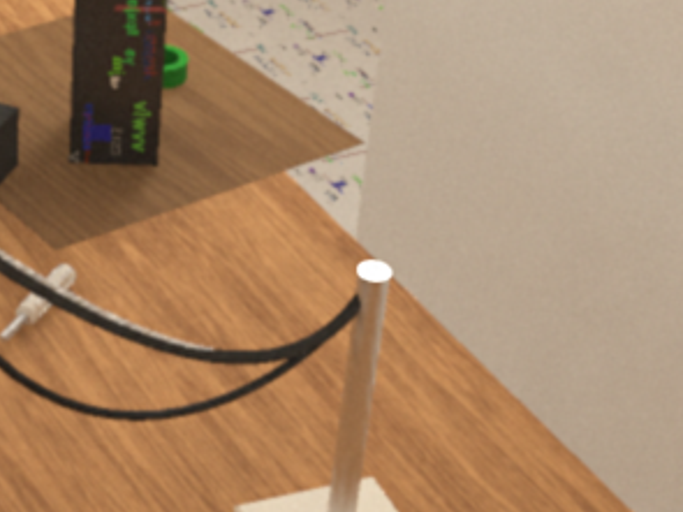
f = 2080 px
The camera is separated from the box seen at (119, 31) by 1.62 m.
The distance from the spot at (670, 133) to the box seen at (119, 31) is 0.51 m.
The camera sees the spot at (89, 89) at a depth of 1.64 m.
Relative to the camera, the spot at (473, 415) sits at a depth of 1.46 m.
The estimated depth of the spot at (630, 286) from the camera is 1.93 m.
